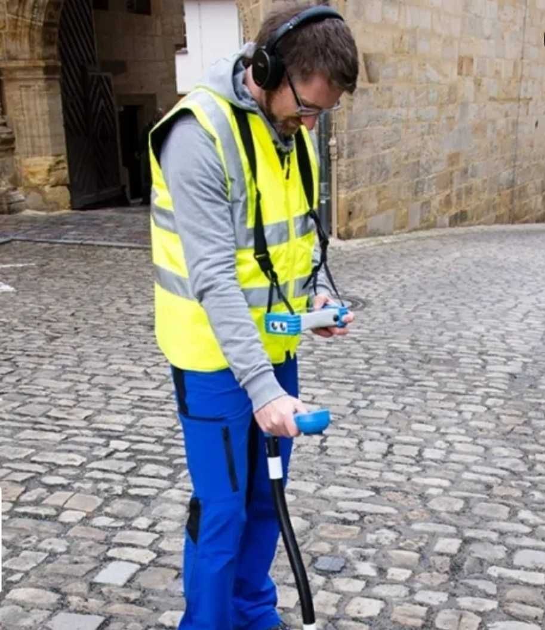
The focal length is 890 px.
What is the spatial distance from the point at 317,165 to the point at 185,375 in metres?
0.68

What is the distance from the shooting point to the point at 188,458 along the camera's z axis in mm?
2238

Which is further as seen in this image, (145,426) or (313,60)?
(145,426)

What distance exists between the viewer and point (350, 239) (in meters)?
11.4

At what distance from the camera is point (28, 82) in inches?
535

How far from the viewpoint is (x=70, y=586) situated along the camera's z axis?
2.95 m

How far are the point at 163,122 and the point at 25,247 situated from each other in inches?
347

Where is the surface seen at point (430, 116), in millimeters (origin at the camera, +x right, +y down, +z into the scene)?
(2323, -2931, 13188)

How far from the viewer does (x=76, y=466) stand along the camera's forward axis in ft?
13.0

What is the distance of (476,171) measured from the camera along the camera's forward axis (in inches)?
598

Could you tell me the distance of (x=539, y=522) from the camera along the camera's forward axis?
11.2 feet

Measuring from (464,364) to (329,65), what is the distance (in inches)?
157

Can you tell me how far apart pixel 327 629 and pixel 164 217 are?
1.39 meters

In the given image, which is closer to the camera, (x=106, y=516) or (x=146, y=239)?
(x=106, y=516)

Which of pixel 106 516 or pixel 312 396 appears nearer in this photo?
pixel 106 516

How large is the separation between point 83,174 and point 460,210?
6.46m

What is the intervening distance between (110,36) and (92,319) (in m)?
11.5

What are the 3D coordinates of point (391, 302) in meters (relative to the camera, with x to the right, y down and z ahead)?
(1.01, -0.11, 7.60)

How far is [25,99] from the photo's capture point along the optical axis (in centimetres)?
1362

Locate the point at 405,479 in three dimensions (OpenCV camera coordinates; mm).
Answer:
(565, 703, 3816)

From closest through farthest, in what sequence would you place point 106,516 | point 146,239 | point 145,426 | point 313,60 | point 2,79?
point 313,60, point 106,516, point 145,426, point 146,239, point 2,79

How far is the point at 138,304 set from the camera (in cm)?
741

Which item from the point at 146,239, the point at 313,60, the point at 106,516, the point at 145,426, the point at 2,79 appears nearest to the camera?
the point at 313,60
